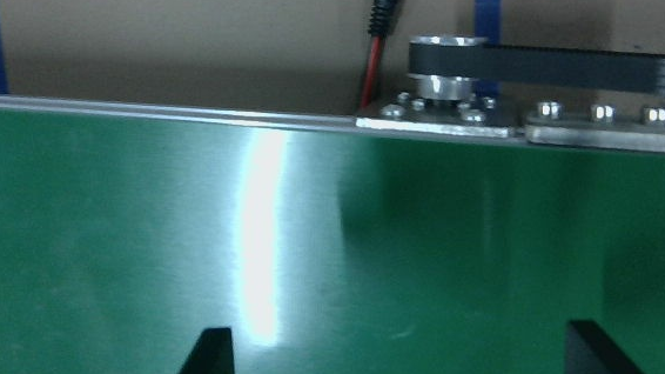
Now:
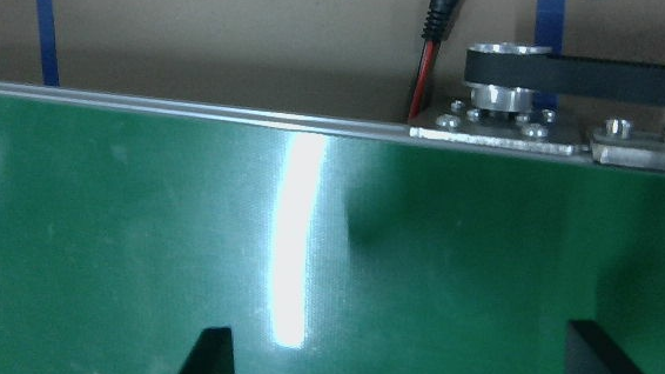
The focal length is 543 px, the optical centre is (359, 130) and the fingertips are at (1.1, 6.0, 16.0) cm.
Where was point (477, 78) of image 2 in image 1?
[420, 69]
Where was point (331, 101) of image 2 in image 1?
[283, 97]
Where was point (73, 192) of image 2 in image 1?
[32, 200]
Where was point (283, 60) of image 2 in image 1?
[235, 60]
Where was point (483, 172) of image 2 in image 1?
[428, 157]
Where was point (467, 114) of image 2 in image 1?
[412, 104]
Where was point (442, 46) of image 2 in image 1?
[388, 40]
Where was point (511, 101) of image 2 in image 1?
[453, 90]
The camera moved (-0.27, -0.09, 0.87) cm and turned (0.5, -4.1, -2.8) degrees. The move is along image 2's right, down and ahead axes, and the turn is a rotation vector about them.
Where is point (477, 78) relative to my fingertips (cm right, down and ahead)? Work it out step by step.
In image 1: (420, 69)
Lens distortion: small, but the shift is too small to rely on once the turn is undone
Depth ≈ 17.4 cm
Right of the camera = (x - centre x) · depth / focal length = (477 - 359) · 17.4 / 543 = 3.8 cm
Down from the camera = (y - centre y) · depth / focal length = (78 - 130) · 17.4 / 543 = -1.7 cm
From the fingertips = (right, down, depth) - fingertips = (3.8, -1.7, 17.4) - (1.1, 6.0, 16.0) = (2.7, -7.7, 1.4) cm
Would the fingertips close on that exact spot? no
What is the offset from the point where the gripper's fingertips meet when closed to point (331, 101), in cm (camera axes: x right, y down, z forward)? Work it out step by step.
In image 1: (283, 97)
Lens distortion: small
Corrected for the turn = (283, 97) rotated by (-0.5, 4.1, 2.8) degrees = (324, 99)
Shift in x = 324 - 331 = -7 px, too small to triangulate
Depth ≈ 23.7 cm
Right of the camera = (x - centre x) · depth / focal length = (331 - 359) · 23.7 / 543 = -1.2 cm
Down from the camera = (y - centre y) · depth / focal length = (101 - 130) · 23.7 / 543 = -1.3 cm
From the fingertips = (right, down, depth) - fingertips = (-1.2, -1.3, 23.7) - (1.1, 6.0, 16.0) = (-2.3, -7.3, 7.7) cm
Would the fingertips close on that exact spot? no
